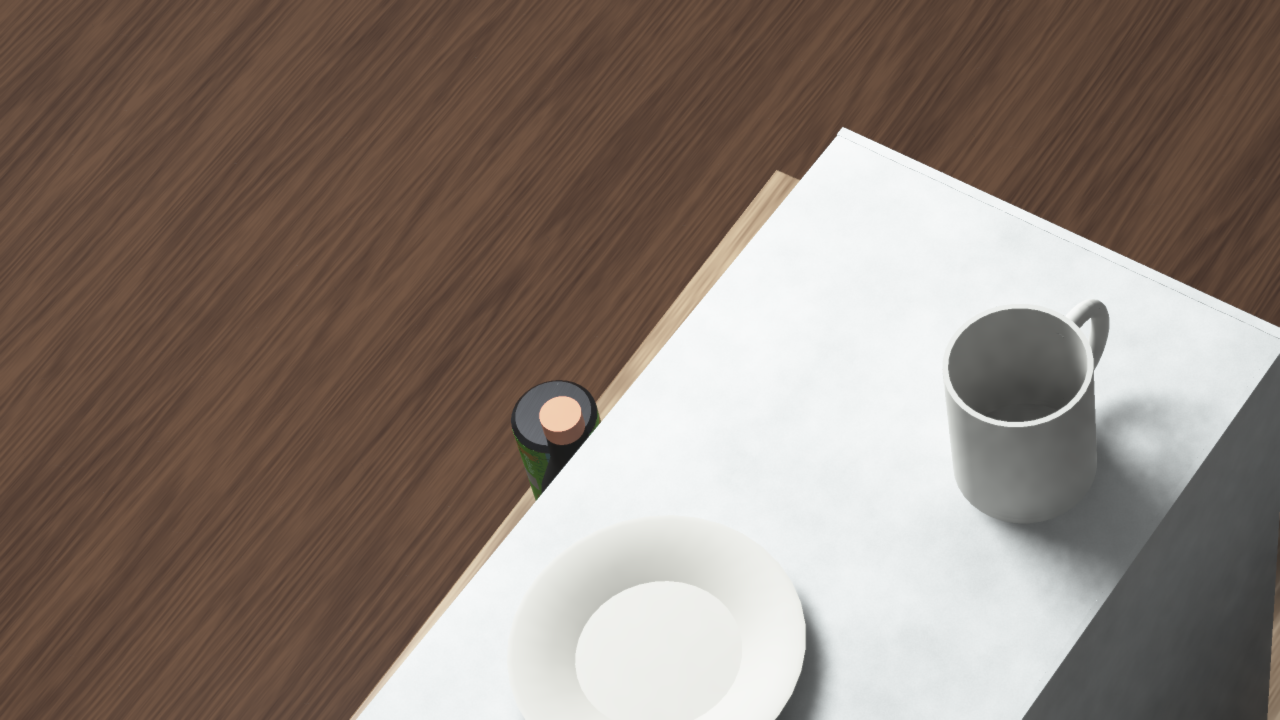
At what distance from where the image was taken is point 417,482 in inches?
124.30

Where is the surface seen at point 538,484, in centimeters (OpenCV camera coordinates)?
(-7.8, 9.5, 222.4)

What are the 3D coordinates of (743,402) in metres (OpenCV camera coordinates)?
(0.058, 0.024, 1.635)

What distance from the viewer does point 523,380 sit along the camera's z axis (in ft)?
10.547

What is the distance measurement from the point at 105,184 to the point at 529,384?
624 mm

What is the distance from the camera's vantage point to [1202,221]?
3.203m

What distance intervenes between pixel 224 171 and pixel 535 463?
1360 mm

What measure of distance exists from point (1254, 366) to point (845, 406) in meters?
0.225

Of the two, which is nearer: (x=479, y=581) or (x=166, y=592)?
(x=479, y=581)

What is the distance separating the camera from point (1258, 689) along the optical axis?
190.7 centimetres

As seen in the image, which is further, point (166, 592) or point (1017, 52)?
point (1017, 52)

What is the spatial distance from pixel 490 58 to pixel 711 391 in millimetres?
1905

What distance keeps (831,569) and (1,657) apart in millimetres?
1742

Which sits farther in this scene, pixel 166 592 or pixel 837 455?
pixel 166 592

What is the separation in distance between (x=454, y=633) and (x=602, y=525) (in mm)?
101

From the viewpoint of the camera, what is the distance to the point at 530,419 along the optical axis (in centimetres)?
219.0

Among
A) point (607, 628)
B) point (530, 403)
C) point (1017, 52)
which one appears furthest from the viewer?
point (1017, 52)

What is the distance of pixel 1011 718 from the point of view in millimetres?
1497

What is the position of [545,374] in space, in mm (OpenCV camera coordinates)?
(-104, 16, 3215)

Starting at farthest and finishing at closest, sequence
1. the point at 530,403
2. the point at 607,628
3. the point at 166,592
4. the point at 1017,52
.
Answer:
the point at 1017,52, the point at 166,592, the point at 530,403, the point at 607,628

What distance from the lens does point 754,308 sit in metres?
1.671

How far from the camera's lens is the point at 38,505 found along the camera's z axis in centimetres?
321.4

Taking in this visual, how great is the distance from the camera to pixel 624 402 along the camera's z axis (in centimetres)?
164.7
